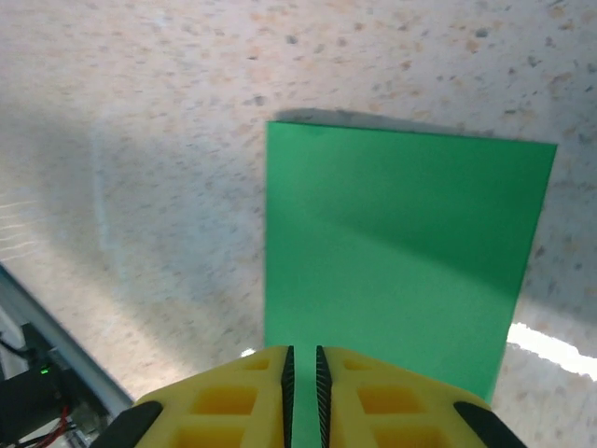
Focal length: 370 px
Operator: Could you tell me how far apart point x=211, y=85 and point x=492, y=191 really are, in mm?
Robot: 122
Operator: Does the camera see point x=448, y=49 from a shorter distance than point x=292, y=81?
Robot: yes
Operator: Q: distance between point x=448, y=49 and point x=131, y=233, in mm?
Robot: 212
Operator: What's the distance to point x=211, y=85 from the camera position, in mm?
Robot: 160
